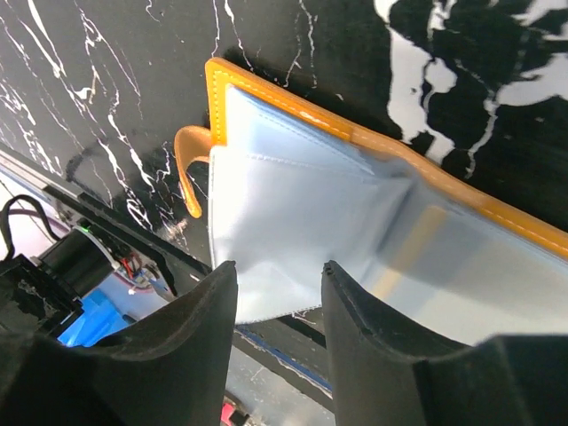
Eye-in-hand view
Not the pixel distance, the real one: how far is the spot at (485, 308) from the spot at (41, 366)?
About 13.2 cm

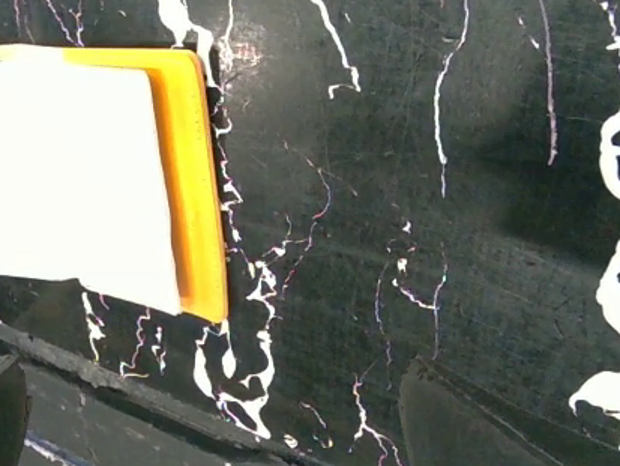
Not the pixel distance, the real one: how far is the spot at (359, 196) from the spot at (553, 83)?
About 6.2 cm

